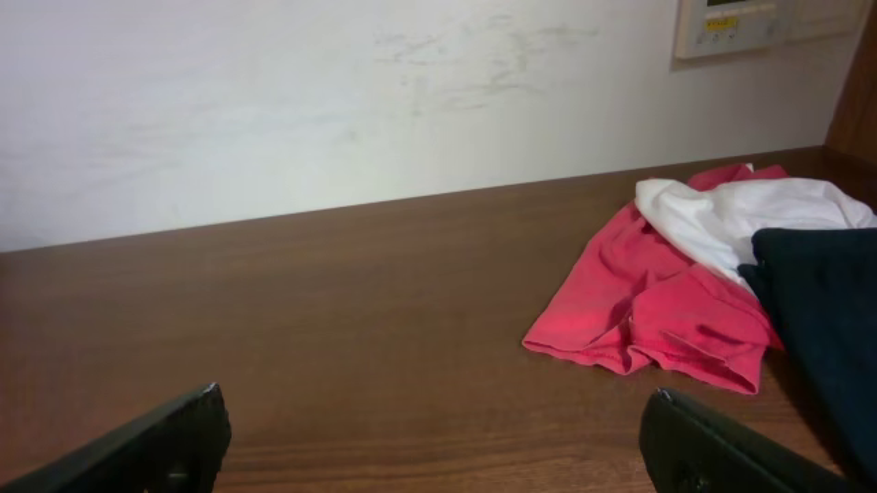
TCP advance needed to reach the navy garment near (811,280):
22.8 cm
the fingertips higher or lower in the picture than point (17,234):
lower
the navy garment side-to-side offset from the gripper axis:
28.9 cm to the right
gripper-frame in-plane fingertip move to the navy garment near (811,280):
28.9 cm to the right, then 9.4 cm down
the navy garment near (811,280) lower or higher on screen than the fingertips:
higher
